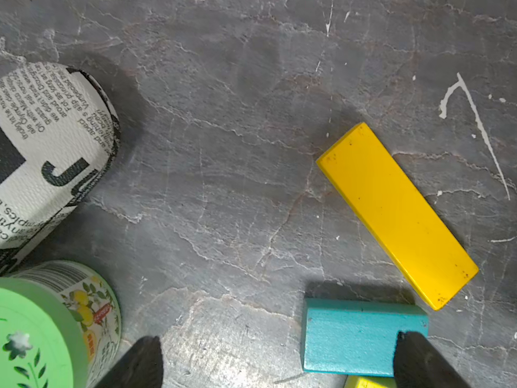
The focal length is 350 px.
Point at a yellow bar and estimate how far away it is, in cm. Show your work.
Location: (360, 167)
Opposite edges: (339, 140), (457, 291)
Size in the image = sqrt((457 - 339)^2 + (291 - 140)^2) = 192 px
True size ≈ 9.2 cm
Depth = focal length * true size / size in the image = 350 * 9.2 / 192 = 16.8 cm
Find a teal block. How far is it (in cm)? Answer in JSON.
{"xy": [349, 340], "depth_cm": 17.3}
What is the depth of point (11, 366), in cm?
12.9
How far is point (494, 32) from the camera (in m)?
0.199
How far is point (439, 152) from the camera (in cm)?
19.5
